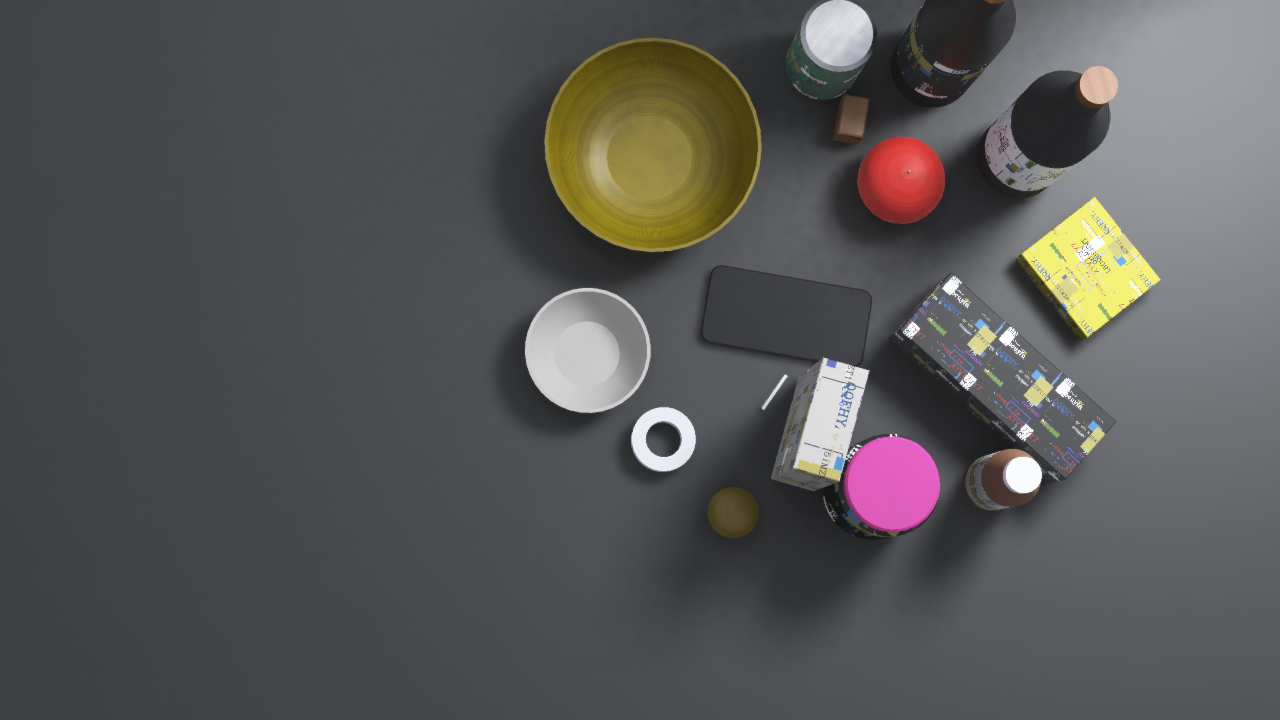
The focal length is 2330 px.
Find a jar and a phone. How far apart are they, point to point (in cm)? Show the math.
Jar: at (884, 488), depth ≈ 195.0 cm
Phone: at (785, 316), depth ≈ 208.3 cm
Offset in the image plane ≈ 16.4 cm
Depth offset = 208.3 - 195.0 = 13.3 cm
Total distance = √(offset in the image plane² + depth offset²) = √(16.4² + 13.3²) = 21.1 cm
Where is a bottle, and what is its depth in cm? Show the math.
Position in the image: (1046, 131)
Edge pixels: (1018, 97), (1081, 160)
Apparent span = √((1081 - 1018)² + (160 - 97)²) = 89 px
Physical span ≈ 7.3 cm
Depth = focal length · physical span / apparent span = 2330 · 7.3 / 89 = 191.1 cm
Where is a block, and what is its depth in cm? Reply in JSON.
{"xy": [851, 119], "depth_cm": 207.7}
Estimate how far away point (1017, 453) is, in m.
1.98
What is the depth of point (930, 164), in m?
2.04
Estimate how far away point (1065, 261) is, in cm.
207.8
